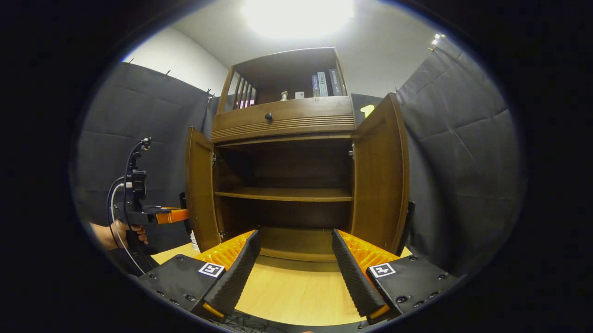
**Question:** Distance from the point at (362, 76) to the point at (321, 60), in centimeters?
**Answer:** approx 109.4 cm

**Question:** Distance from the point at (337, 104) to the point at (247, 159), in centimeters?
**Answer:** approx 62.8 cm

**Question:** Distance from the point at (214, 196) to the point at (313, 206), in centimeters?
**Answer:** approx 59.9 cm

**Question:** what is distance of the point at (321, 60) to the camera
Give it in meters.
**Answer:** That's 0.568 m.

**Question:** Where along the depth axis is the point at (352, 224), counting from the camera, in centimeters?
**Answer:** Estimated at 40.9 cm.

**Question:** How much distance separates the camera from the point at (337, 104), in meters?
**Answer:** Estimated at 0.442 m.

